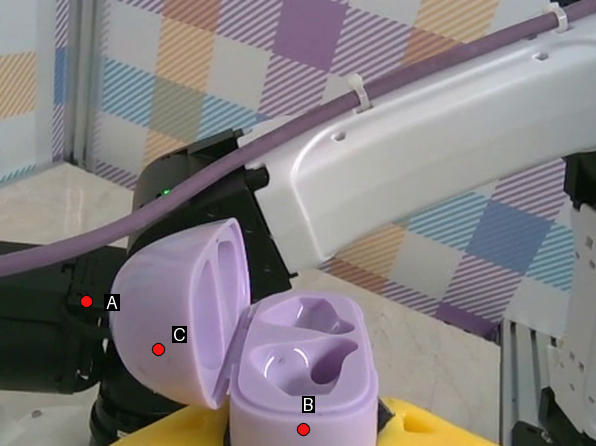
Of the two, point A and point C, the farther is point A.
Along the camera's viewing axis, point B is 6.0 centimetres out.
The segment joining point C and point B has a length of 2.2 centimetres.
